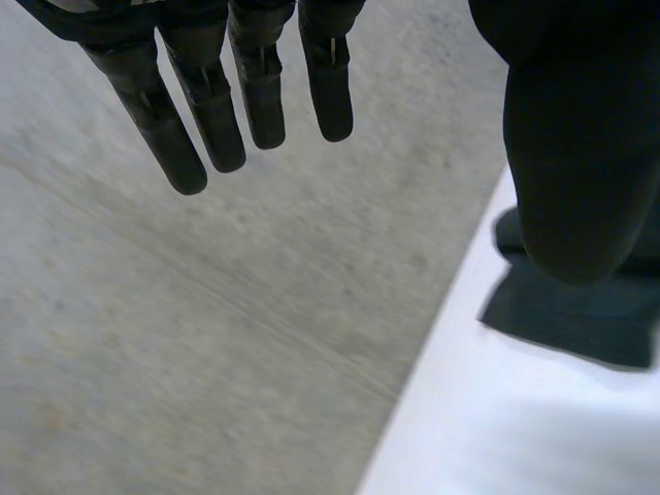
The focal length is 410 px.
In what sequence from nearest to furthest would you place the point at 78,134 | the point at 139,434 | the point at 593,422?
1. the point at 593,422
2. the point at 139,434
3. the point at 78,134

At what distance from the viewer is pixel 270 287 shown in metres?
0.62

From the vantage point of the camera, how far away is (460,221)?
729 mm

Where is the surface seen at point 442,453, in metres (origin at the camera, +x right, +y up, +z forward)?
(0.119, -0.215, 0.427)

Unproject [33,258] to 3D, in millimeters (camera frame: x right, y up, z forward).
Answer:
(-412, -10, 556)

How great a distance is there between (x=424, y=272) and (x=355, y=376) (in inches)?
8.23

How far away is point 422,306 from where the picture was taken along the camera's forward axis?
669 millimetres

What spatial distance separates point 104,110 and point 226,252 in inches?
11.76

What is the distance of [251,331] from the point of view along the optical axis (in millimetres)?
597

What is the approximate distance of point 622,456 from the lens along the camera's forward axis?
9.85 inches

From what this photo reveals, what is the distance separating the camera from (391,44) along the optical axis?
0.80 metres

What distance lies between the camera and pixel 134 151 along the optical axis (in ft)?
2.06

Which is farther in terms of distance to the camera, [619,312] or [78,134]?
[78,134]

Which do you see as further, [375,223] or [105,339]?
[375,223]

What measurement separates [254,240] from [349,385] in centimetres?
26.4

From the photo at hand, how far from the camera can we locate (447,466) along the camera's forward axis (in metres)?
0.41

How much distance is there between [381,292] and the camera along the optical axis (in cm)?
65.9

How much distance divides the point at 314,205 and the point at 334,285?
13.6 centimetres

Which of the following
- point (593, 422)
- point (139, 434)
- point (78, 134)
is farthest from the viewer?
point (78, 134)

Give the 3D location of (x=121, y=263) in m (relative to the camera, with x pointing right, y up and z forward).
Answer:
(-0.302, -0.018, 0.580)

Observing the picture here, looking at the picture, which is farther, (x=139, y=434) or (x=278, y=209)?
(x=278, y=209)

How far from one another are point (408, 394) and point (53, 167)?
0.62 meters

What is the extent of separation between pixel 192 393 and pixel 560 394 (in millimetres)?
451
